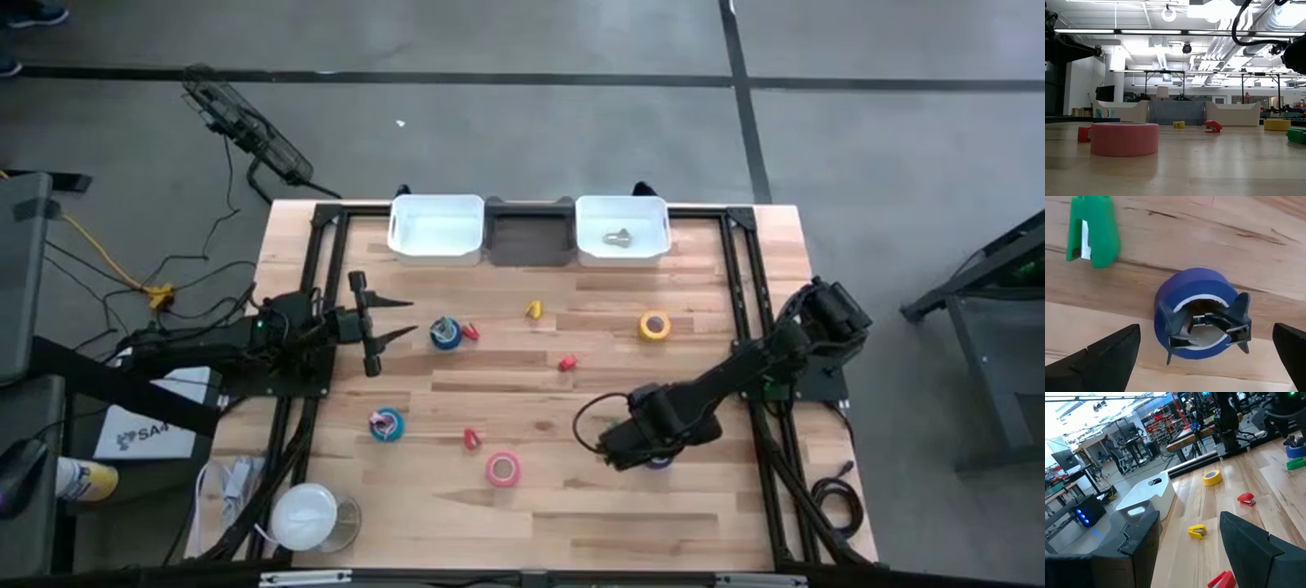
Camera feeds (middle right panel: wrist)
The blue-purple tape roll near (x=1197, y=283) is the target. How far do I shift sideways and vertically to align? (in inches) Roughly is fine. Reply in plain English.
Move 0in left and 1in up.
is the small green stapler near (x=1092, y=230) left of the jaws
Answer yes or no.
Yes.
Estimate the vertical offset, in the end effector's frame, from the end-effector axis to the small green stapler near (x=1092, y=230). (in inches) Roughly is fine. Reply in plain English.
Target offset 2in up.
